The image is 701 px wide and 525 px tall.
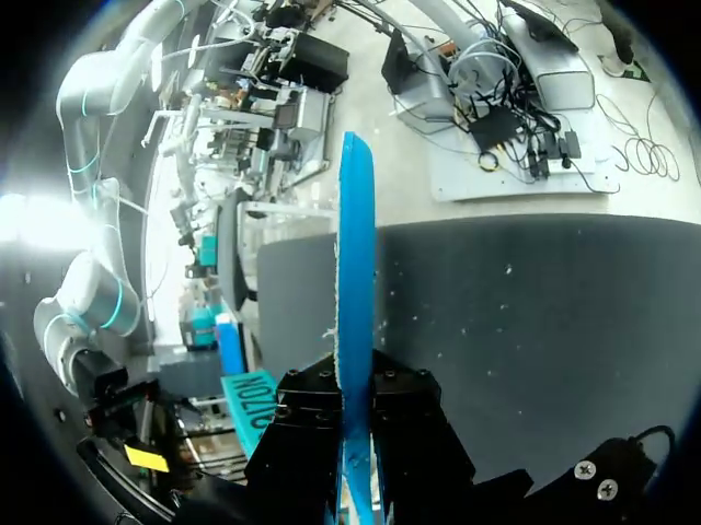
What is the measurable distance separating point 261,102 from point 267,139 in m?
0.546

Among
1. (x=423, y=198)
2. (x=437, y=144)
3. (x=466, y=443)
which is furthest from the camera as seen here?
(x=423, y=198)

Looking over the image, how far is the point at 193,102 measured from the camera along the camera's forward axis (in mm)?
1037

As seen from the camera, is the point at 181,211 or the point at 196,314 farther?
the point at 196,314

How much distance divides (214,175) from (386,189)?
424.3 centimetres

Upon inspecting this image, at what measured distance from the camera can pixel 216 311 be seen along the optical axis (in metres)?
1.721

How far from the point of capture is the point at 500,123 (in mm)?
604

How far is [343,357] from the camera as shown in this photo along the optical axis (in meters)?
0.079

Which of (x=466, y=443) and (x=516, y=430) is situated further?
(x=466, y=443)

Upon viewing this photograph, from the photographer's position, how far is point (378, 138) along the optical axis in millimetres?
1257

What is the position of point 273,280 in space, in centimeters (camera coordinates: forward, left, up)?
(55.5, 20.9, -2.8)

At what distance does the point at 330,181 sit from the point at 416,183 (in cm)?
83.1

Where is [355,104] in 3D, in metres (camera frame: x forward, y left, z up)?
(1.418, 0.010, 1.236)

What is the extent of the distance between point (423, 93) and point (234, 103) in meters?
2.011

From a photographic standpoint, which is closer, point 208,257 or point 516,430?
point 516,430

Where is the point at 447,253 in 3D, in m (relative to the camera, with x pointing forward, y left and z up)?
(0.194, -0.080, 0.014)

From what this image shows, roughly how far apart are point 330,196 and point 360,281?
1692 mm

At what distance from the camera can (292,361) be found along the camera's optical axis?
47.6 cm

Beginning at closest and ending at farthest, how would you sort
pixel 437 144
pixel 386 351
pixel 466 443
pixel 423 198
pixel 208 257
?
pixel 466 443 < pixel 386 351 < pixel 437 144 < pixel 423 198 < pixel 208 257

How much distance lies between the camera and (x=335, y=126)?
5.289 ft

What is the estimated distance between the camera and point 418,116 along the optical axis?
740mm

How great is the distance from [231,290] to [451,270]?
1.334 meters

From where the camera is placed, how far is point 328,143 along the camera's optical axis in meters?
1.698
